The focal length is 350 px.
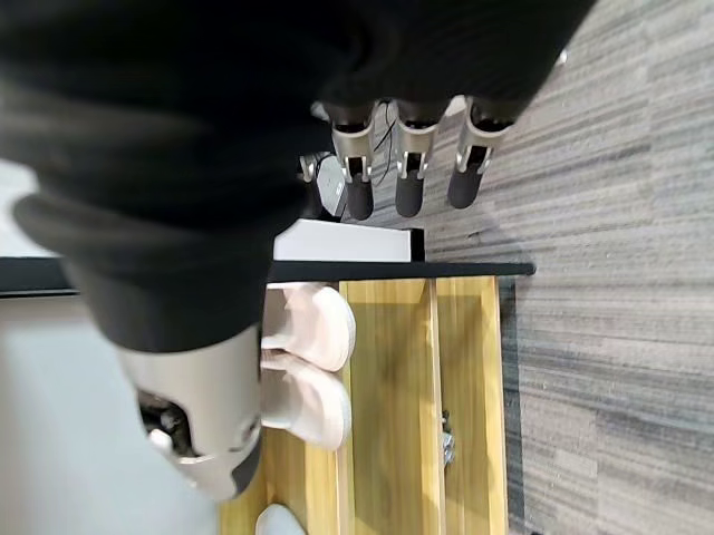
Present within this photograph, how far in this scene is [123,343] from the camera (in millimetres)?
57

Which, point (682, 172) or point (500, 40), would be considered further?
point (682, 172)

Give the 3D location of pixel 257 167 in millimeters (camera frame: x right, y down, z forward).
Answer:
(-12, -17, 51)

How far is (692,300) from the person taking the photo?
1.601ft

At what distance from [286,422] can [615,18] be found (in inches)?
31.03

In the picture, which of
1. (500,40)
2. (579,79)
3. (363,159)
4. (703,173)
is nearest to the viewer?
(500,40)

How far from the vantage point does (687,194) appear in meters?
0.489

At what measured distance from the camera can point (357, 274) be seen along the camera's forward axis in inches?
15.99

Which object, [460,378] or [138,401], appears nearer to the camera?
[138,401]

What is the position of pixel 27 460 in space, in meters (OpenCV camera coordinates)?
(-0.365, 0.210, 0.403)

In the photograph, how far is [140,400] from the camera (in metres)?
0.063

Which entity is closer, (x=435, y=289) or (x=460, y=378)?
(x=435, y=289)

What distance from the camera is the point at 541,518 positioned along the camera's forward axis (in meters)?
0.654

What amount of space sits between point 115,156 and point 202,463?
59 millimetres

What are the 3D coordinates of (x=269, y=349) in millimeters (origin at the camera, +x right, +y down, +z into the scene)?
(-93, 89, 464)

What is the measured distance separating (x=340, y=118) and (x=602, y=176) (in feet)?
2.096

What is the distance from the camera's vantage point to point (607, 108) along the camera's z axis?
56.3 centimetres

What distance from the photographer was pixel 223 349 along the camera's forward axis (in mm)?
61

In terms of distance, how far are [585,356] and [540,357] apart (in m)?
0.073

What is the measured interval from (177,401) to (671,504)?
751mm

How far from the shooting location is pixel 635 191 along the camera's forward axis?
0.538 metres

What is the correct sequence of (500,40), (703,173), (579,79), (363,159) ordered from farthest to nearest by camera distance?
1. (579,79)
2. (703,173)
3. (363,159)
4. (500,40)

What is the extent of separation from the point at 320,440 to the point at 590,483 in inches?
20.79
